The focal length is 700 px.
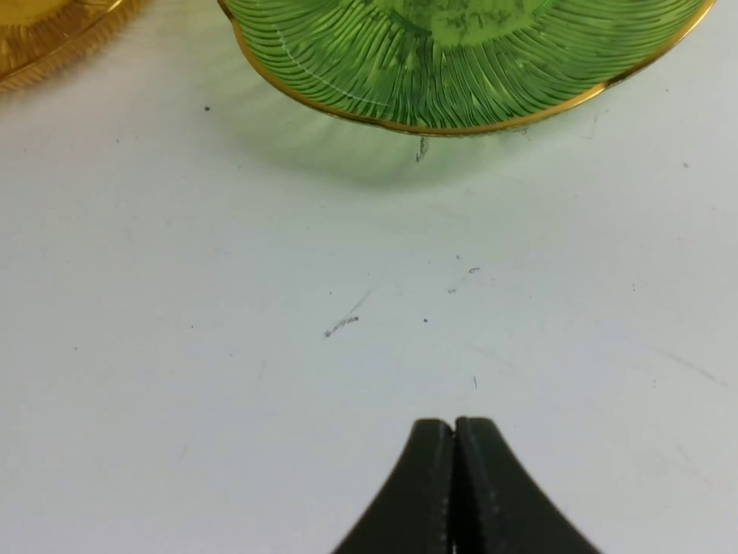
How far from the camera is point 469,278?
0.296 meters

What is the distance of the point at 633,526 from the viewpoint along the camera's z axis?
24.7 cm

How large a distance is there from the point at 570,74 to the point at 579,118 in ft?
0.067

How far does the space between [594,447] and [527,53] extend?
180mm

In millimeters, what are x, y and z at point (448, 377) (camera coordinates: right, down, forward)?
(33, 41, 284)

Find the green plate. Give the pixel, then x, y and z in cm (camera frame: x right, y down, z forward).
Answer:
(461, 61), at (4.4, -10.1, 32.9)

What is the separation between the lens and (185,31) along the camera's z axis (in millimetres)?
379

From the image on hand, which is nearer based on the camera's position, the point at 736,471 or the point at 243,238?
the point at 736,471

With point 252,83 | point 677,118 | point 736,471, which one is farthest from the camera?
point 252,83

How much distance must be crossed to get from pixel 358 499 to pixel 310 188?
0.143m

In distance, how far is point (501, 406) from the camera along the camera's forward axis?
10.80 inches

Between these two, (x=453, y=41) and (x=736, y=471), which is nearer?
(x=736, y=471)

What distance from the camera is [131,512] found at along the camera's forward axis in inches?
11.76

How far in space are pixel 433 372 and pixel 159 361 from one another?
0.124 metres

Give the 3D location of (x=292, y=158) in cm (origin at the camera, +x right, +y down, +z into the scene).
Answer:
(-3.6, -5.6, 33.9)

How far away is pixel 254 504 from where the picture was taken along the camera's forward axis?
0.286 metres

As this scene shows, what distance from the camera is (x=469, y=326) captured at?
28.9 cm

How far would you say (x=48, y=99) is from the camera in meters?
0.388
